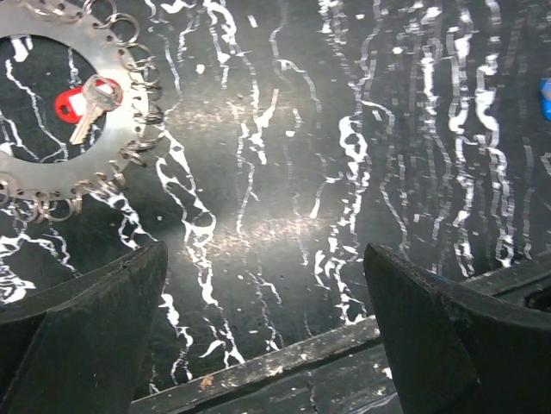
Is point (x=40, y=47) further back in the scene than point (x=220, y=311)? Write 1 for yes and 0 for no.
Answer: 0
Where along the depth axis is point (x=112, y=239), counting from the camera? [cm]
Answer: 26.1 centimeters
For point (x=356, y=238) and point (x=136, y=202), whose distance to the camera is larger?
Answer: point (x=356, y=238)
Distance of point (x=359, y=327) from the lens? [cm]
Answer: 34.8 centimeters
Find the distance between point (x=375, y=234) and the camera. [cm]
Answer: 33.6 centimeters
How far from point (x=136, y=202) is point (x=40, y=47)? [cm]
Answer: 12.5 centimeters
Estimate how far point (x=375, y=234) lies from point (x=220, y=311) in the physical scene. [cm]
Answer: 16.7 centimeters
